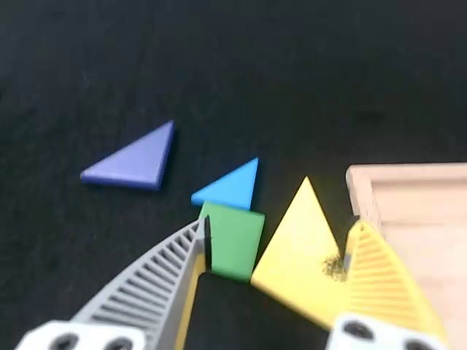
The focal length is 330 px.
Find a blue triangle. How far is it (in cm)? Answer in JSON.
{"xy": [230, 188], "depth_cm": 18.9}
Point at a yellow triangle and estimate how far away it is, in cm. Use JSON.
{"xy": [296, 243], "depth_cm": 17.0}
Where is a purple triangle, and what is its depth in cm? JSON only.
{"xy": [136, 161], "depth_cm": 19.7}
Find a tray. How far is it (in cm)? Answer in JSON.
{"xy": [408, 179], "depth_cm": 19.2}
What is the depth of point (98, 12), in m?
0.272
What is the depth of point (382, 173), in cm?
19.3
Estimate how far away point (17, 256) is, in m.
0.176
